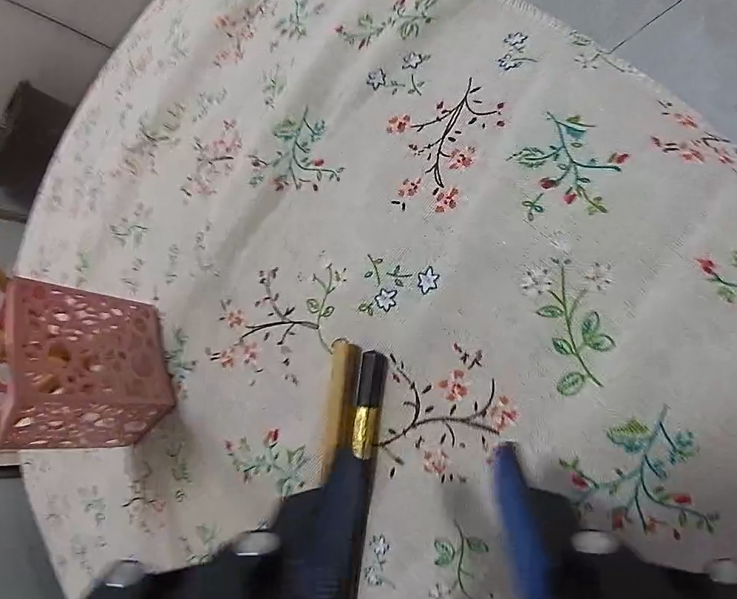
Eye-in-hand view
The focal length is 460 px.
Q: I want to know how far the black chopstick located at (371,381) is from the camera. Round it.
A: 7 in
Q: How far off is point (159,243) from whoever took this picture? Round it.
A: 11 in
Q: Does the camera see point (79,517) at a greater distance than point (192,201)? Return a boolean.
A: True
